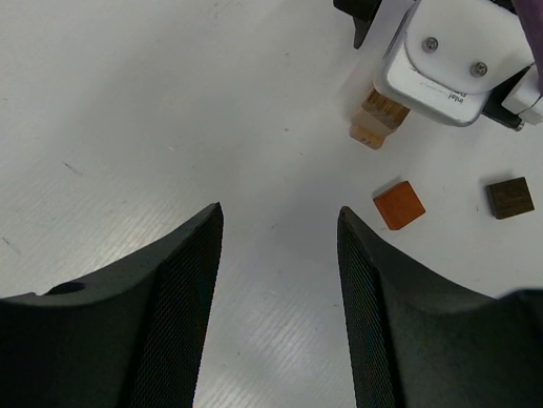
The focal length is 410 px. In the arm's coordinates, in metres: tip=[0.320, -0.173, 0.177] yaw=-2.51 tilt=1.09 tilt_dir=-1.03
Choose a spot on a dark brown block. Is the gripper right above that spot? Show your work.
Dark brown block: at (510, 199)
Spot straight below the gripper: (248, 230)
Error right in the image ≈ 0.216 m
Error up in the image ≈ 0.030 m
Image right, in the arm's axes = (cos(yaw), sin(yaw)) = (cos(-2.51), sin(-2.51)) = (-0.807, -0.590)
Image up, in the arm's axes = (-sin(yaw), cos(yaw)) = (0.590, -0.807)
Move = error right × image right + error up × image up = 0.216 × (-0.807, -0.590) + 0.030 × (0.590, -0.807) = (-0.157, -0.152) m
Target = tip + move = (0.320, -0.173) + (-0.157, -0.152) = (0.163, -0.325) m
Length of the move = √((-0.157)² + (-0.152)²) = 0.219 m
Lined up (within 0.02 m)? 0.219 ≥ 0.02, so no
